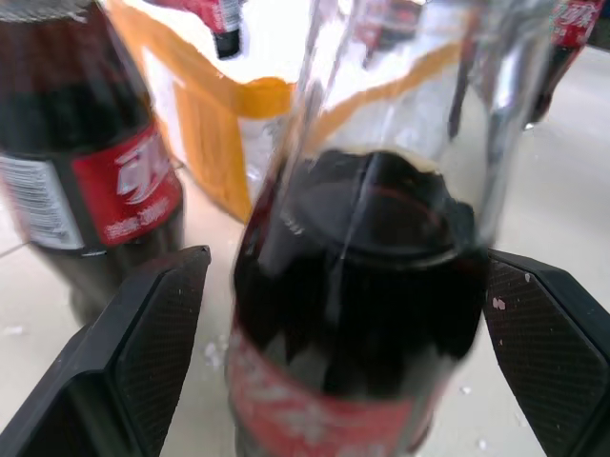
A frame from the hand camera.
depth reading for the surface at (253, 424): 0.083 m
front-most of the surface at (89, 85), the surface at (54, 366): the surface at (54, 366)
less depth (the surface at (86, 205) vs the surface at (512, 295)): the surface at (512, 295)
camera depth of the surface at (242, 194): 0.225 m
